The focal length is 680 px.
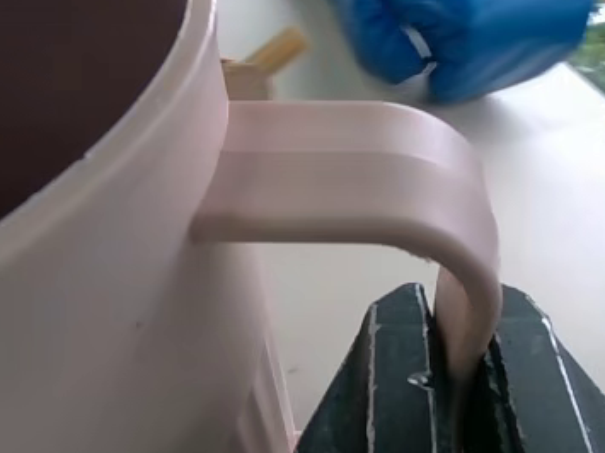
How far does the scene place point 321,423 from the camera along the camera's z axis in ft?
0.23

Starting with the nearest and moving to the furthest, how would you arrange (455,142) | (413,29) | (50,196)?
(50,196), (455,142), (413,29)

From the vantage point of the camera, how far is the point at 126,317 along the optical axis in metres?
0.07

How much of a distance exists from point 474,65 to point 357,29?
7.6 centimetres

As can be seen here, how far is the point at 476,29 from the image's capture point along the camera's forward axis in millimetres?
333

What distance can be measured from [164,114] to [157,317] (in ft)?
0.07

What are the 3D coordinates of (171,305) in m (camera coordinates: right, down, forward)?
(-0.014, 0.008, 0.074)

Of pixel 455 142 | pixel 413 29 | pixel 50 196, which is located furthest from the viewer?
pixel 413 29

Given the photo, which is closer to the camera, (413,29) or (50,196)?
(50,196)

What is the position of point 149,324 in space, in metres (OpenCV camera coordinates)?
(-0.016, 0.010, 0.072)

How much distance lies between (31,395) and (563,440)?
0.166 feet

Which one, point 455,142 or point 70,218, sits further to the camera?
point 455,142

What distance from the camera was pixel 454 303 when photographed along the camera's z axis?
2.89 inches

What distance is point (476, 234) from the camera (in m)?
0.07

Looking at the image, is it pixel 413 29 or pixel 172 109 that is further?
pixel 413 29

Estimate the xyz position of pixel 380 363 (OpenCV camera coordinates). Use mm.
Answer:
(9, 15, 72)

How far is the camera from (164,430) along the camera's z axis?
82 millimetres

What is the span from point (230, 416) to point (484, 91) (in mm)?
324

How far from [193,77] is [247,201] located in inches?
0.53

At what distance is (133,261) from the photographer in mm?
66

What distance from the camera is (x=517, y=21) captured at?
343 millimetres

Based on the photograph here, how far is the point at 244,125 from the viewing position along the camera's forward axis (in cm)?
8.1

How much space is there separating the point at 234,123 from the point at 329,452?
0.04m
